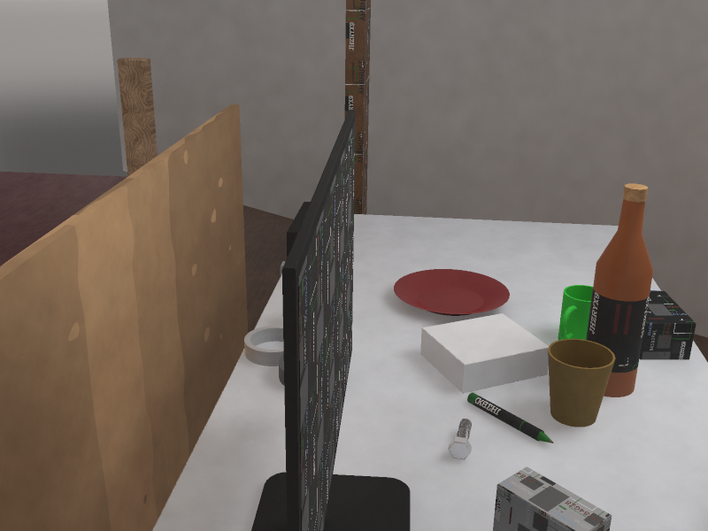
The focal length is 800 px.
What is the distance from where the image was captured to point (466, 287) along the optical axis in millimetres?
1503

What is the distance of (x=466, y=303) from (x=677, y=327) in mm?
361

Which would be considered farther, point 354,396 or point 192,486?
point 354,396

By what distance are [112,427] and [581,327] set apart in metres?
0.740

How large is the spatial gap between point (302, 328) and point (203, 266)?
46.60 inches

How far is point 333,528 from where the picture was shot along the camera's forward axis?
0.861 m

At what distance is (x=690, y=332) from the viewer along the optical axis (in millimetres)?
1238

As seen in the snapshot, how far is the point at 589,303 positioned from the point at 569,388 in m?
0.245

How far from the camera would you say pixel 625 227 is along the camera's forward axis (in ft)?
3.547

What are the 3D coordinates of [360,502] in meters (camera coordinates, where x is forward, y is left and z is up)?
(0.903, -0.007, -0.267)

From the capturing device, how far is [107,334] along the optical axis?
1166 mm

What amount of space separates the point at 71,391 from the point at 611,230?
127.4 centimetres

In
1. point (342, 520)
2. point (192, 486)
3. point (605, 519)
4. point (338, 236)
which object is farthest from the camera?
point (192, 486)

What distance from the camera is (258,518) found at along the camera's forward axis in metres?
0.875

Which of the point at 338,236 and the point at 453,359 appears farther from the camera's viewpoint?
the point at 453,359

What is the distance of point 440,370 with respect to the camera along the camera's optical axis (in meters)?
1.204

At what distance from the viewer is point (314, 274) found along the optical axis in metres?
0.562

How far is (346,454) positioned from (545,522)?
393 mm

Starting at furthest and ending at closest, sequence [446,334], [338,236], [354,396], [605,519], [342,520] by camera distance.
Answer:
1. [446,334]
2. [354,396]
3. [342,520]
4. [338,236]
5. [605,519]

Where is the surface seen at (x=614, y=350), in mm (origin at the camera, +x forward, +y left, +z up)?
(1120, -364, -118)

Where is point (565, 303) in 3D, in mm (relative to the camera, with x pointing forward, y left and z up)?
(1279, -338, -61)

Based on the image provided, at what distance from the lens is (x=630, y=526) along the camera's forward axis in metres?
0.887
